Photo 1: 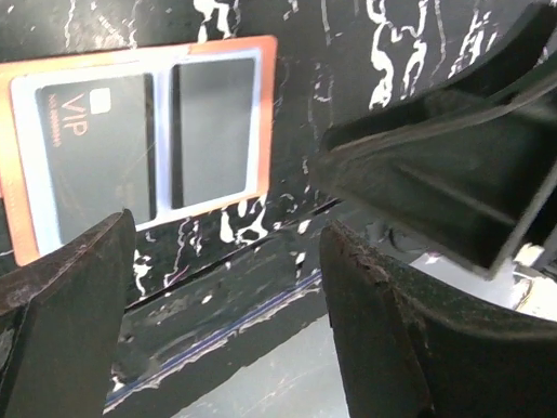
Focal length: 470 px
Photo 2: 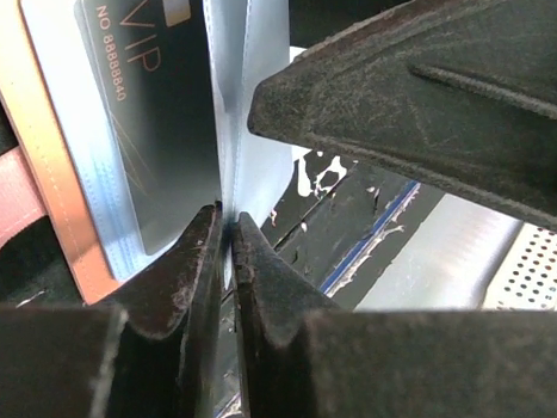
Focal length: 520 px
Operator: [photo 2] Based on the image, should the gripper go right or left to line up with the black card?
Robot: left
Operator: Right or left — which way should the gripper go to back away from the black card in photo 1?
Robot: right
